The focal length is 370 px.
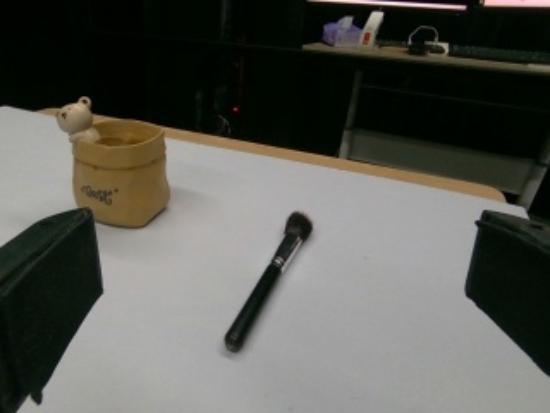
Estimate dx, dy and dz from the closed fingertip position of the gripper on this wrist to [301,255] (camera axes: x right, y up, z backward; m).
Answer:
(0.020, -0.033, -0.190)

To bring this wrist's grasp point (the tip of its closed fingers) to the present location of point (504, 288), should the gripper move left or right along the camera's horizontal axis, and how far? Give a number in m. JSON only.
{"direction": "right", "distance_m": 0.048}

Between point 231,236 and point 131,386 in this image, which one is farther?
point 231,236

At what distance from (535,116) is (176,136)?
4.634 ft

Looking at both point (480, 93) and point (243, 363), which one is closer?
point (243, 363)

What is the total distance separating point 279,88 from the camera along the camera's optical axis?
1859 mm

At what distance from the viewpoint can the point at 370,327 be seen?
23.8 cm

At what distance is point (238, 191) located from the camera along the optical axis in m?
0.40

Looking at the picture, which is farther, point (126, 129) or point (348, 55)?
point (348, 55)

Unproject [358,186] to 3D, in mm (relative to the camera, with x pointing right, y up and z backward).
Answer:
(92, 22, -426)

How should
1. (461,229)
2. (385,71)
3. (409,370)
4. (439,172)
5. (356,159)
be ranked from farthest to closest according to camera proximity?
(356,159), (439,172), (385,71), (461,229), (409,370)

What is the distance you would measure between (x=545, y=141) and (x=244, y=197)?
1448 mm

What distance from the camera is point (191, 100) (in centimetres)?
174.7

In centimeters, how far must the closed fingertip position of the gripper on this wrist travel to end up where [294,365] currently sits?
12.7

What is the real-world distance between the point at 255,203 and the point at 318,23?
1447 millimetres

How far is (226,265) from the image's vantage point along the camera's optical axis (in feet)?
0.93

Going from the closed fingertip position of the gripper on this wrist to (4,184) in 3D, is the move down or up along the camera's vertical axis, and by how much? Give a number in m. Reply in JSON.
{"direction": "up", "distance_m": 0.029}

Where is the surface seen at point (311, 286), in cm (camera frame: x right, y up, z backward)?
(2.6, -5.7, -27.0)

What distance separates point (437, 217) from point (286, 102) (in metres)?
1.56

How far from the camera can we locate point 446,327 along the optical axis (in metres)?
0.24

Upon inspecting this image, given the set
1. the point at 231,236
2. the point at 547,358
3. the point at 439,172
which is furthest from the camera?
the point at 439,172

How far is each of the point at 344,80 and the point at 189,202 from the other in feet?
4.92

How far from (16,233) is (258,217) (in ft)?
0.69

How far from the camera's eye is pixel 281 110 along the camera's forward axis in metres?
1.88

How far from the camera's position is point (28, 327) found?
0.06m

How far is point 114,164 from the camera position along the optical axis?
288 millimetres

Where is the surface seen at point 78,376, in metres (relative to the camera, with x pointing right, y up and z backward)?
(-0.105, -0.090, -0.191)
